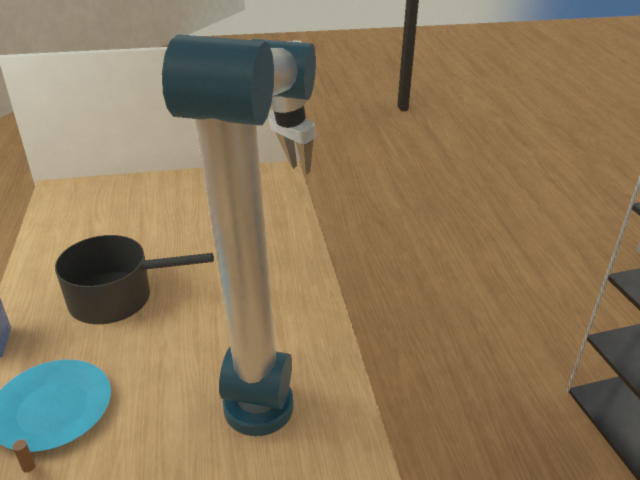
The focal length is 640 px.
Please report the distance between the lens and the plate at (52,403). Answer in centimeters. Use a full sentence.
The plate at (52,403) sits 129 centimeters from the camera.
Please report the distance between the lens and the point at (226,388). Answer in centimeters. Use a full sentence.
The point at (226,388) sits 120 centimeters from the camera.
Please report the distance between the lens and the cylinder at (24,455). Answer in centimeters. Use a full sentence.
The cylinder at (24,455) sits 114 centimeters from the camera.
